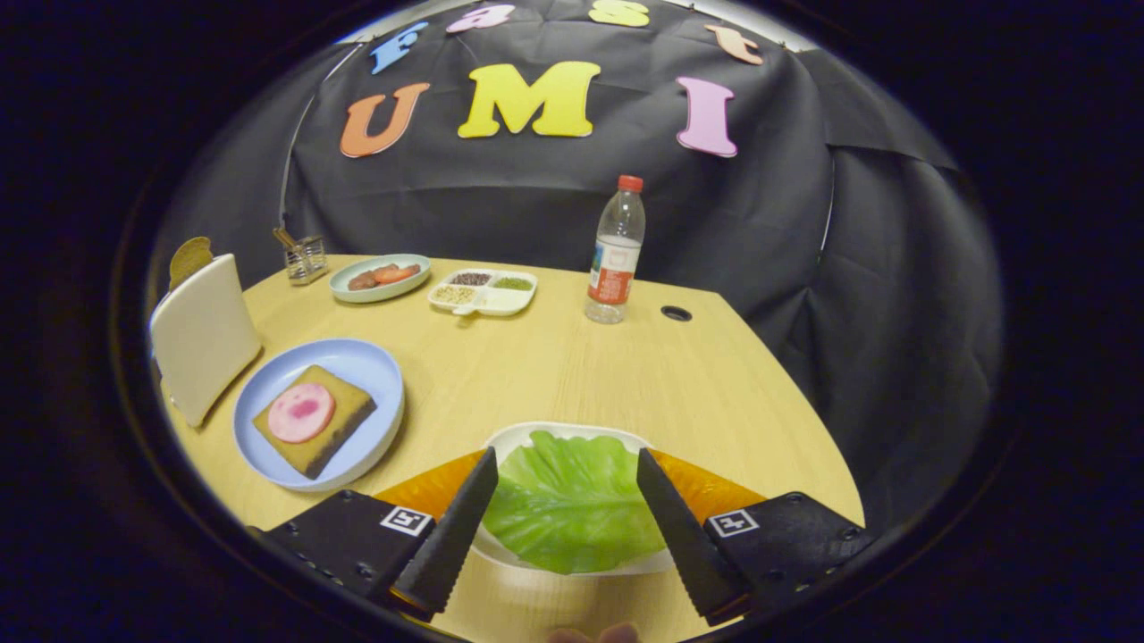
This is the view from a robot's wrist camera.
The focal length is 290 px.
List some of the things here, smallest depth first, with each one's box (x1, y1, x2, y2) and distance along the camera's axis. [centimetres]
- blue plate: [234, 338, 404, 491]; 24.8 cm
- clear plastic bottle: [585, 175, 645, 323]; 35.2 cm
- white plate: [329, 254, 431, 303]; 41.4 cm
- white divided tray: [428, 268, 538, 316]; 43.5 cm

